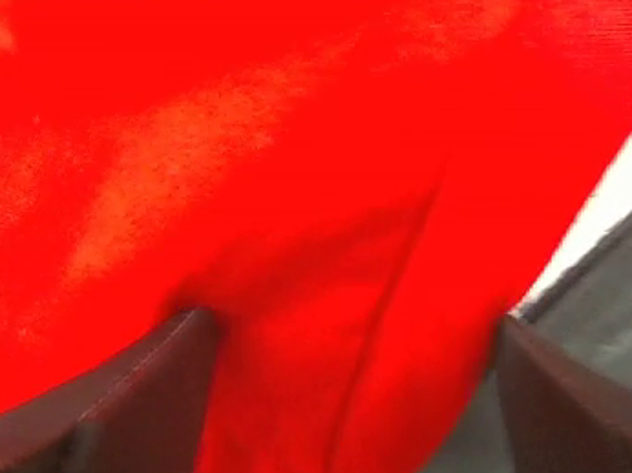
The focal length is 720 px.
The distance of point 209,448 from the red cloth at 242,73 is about 8.5 centimetres.
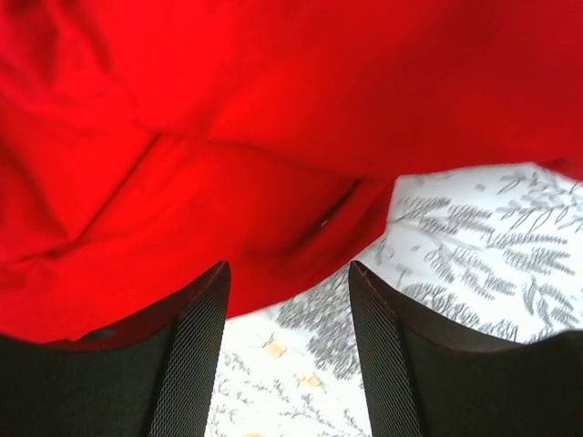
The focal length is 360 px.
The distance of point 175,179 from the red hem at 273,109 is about 6.3 centimetres.
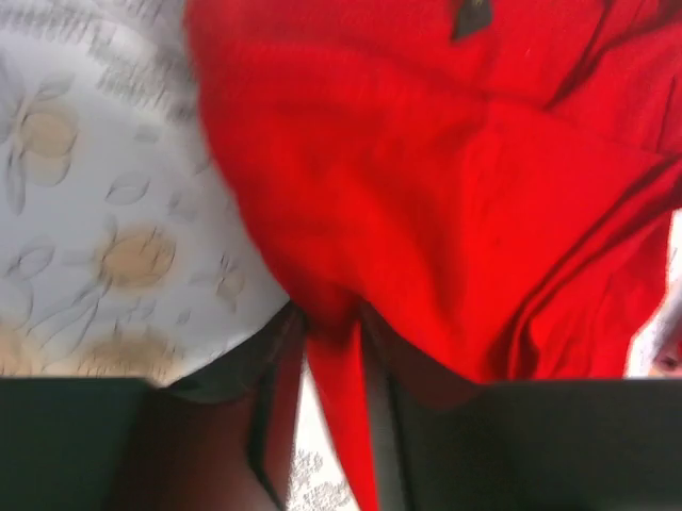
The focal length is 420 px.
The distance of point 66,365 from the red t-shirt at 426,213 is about 12.5 centimetres.
